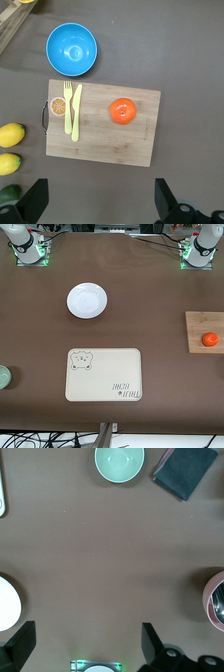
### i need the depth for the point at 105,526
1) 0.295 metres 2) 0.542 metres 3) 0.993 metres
2) 0.542 metres

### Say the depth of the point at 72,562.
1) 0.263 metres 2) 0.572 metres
2) 0.572 metres

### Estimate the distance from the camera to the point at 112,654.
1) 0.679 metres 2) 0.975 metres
1) 0.679 metres

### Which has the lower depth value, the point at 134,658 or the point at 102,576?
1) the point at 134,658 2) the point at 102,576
2) the point at 102,576

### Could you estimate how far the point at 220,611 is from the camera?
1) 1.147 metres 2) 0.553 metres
2) 0.553 metres

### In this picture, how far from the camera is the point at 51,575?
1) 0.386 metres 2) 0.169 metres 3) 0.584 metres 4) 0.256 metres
3) 0.584 metres

